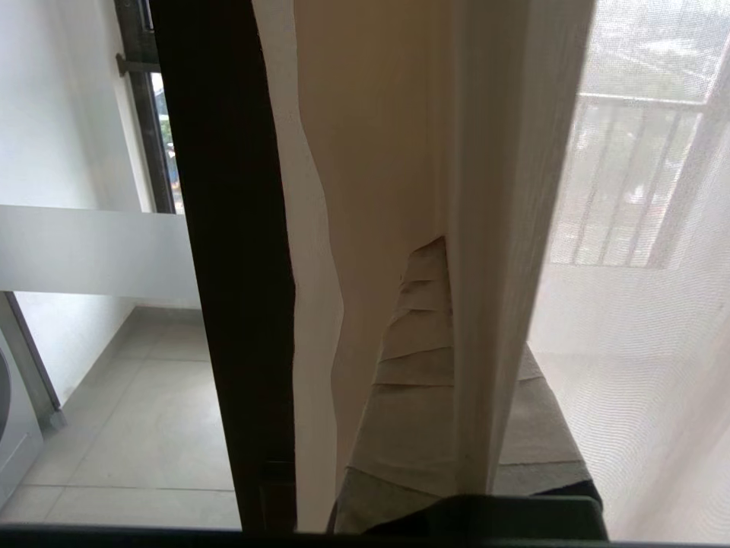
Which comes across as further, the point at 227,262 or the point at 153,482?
the point at 153,482

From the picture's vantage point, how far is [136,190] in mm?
1918

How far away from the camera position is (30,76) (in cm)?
152.2

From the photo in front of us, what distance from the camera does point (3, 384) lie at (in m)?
1.421

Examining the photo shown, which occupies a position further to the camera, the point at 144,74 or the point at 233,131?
the point at 144,74

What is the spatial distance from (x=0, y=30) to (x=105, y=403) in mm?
1181

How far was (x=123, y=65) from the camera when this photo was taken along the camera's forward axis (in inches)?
69.97

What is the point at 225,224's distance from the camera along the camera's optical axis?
30.1 cm

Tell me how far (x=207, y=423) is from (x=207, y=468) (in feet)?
0.576

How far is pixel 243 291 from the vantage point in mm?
332

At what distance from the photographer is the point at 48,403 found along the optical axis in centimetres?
165.0

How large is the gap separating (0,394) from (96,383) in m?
0.469

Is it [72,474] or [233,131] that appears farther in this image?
[72,474]

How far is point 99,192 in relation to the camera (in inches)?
74.41

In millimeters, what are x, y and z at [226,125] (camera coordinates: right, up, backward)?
(-73, 79, -272)

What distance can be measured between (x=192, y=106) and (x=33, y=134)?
1600 millimetres

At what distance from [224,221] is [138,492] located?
5.050ft

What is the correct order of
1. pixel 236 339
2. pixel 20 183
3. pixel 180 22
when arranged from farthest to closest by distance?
pixel 20 183
pixel 236 339
pixel 180 22

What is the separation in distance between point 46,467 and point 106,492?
0.228 m

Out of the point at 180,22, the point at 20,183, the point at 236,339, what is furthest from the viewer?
the point at 20,183

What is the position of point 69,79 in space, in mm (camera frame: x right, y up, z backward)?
(-952, 629, -1682)

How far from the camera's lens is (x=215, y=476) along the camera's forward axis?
1579 mm

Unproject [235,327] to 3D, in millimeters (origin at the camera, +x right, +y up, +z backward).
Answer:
(-88, -37, -346)
